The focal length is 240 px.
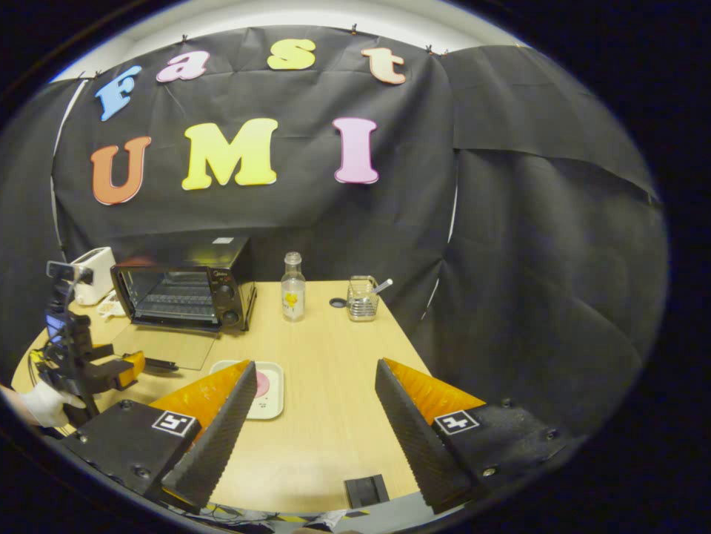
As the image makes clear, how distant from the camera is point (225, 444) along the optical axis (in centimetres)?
6.0

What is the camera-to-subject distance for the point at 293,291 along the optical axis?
0.552 meters

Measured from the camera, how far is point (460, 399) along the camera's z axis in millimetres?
89

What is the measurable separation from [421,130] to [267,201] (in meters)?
0.706

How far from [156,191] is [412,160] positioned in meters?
0.979

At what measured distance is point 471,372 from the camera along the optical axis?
2.562 ft

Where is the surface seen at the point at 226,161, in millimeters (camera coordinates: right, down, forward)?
(-441, -439, 679)

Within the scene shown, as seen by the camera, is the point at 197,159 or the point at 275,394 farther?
the point at 197,159

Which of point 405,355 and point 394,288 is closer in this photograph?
point 405,355

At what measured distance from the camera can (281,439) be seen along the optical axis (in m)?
0.262

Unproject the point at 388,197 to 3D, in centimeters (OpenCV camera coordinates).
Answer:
(13.3, -29.6, 86.7)

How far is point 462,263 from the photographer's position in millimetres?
900

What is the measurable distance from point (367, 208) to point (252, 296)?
21.22 inches

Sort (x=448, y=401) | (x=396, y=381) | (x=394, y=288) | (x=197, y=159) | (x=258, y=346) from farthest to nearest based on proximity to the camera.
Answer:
(x=394, y=288) → (x=197, y=159) → (x=258, y=346) → (x=396, y=381) → (x=448, y=401)

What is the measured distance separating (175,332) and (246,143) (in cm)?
74.4

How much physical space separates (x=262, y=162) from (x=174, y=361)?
75.7 cm

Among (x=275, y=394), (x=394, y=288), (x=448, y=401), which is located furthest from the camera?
(x=394, y=288)

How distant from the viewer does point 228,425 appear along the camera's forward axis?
70mm

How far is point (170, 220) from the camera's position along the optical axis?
2.152 ft

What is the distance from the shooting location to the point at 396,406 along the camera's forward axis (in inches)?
3.92

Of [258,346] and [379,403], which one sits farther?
[258,346]

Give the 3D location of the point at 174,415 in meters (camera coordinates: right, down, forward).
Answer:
(-0.065, 0.065, 0.052)

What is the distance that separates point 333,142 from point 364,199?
0.267 m
